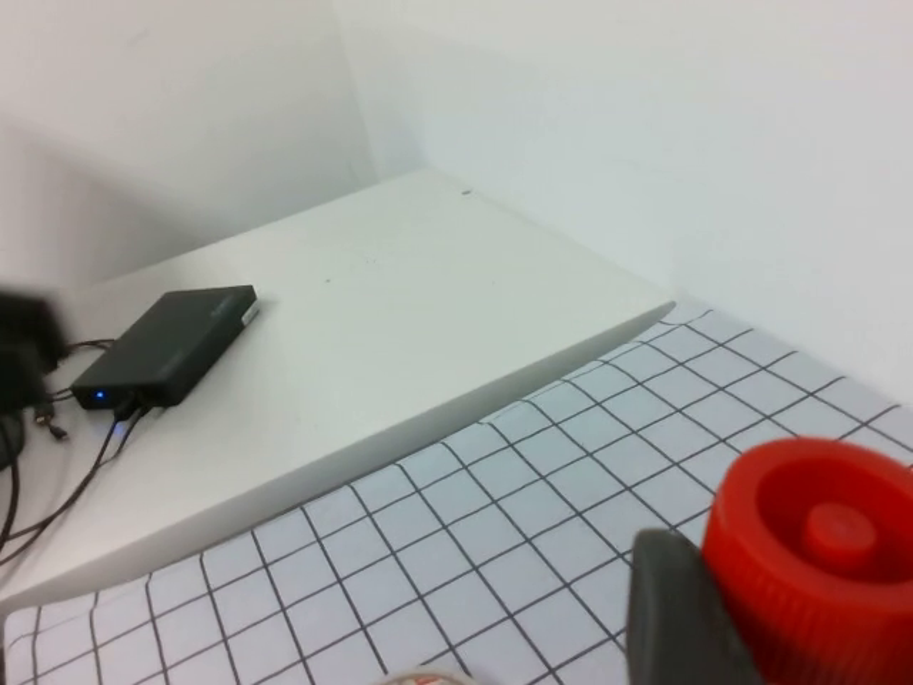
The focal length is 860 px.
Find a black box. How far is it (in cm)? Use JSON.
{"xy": [163, 356], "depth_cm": 78.9}
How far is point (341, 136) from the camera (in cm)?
126.3
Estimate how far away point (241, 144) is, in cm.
120.4
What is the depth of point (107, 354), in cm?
81.8
